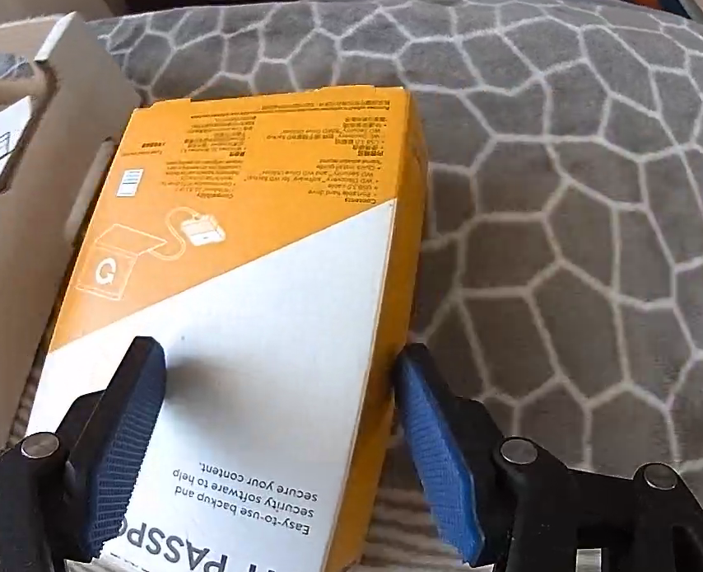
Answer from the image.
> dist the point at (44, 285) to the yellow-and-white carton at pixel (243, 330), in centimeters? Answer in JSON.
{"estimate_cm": 12.3}
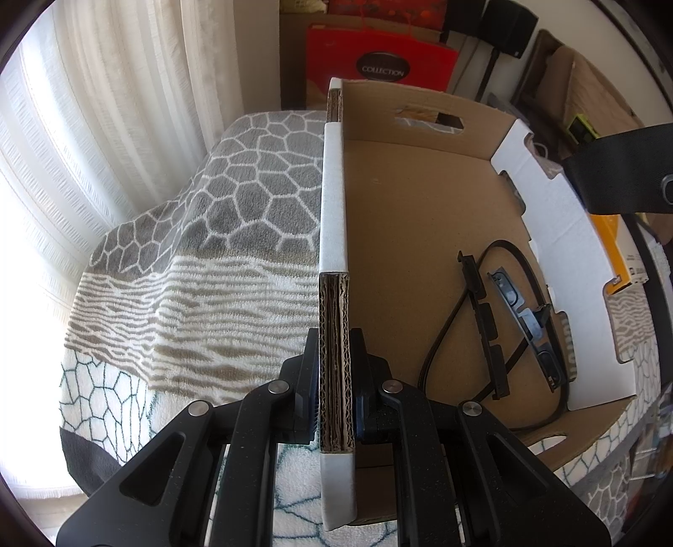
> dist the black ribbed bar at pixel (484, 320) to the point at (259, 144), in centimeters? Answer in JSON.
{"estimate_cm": 22.3}
